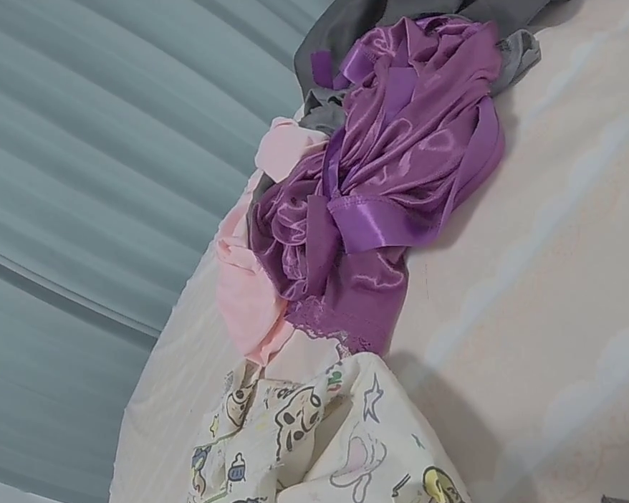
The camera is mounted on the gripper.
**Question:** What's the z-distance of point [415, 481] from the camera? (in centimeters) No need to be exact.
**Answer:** 13 centimeters

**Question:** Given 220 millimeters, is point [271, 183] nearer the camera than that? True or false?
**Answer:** False

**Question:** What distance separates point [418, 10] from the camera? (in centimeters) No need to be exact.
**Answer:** 35 centimeters

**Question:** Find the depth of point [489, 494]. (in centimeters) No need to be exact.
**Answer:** 12 centimeters

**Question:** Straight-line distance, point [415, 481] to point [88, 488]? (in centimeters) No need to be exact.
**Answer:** 271 centimeters

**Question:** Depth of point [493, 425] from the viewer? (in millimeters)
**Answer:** 131 millimeters

